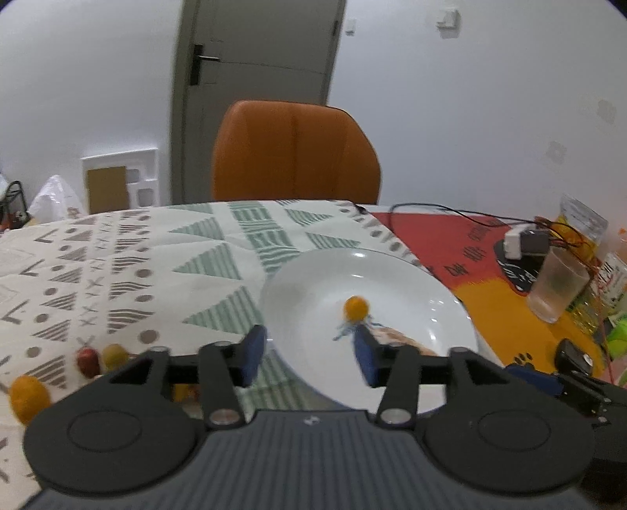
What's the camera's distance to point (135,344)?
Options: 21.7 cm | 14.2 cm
21.7 cm
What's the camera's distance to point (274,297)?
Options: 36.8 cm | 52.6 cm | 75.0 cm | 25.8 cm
25.8 cm
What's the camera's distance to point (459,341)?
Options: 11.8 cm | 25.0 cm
25.0 cm
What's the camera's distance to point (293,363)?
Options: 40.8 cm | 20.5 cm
20.5 cm
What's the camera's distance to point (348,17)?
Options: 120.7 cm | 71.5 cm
120.7 cm
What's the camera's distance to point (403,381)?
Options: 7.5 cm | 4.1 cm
7.5 cm
